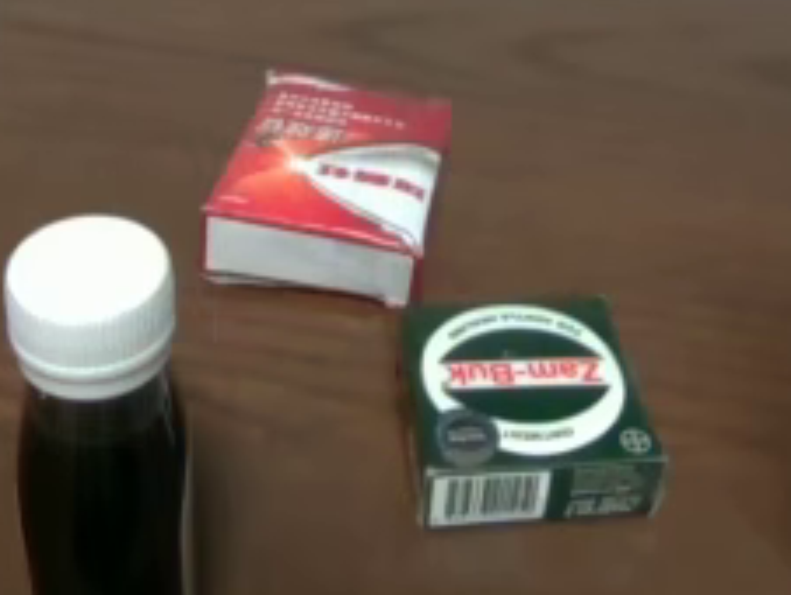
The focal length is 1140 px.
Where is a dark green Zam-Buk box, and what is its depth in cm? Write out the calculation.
Position in the image: (530, 428)
Opposite edges: (415, 417), (642, 403)
Span in the image = √((642 - 415)² + (417 - 403)²) = 227 px
Actual span ≈ 6.1 cm
Distance from the camera = focal length × actual span / span in the image = 1140 × 6.1 / 227 = 30.6 cm
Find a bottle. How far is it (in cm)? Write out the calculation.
Position in the image: (103, 460)
Opposite edges: (20, 477), (188, 466)
Span in the image = √((188 - 20)² + (477 - 466)²) = 168 px
Actual span ≈ 3.1 cm
Distance from the camera = focal length × actual span / span in the image = 1140 × 3.1 / 168 = 21.0 cm
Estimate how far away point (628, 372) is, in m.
0.313
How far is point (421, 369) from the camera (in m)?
0.310
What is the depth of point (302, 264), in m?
0.362
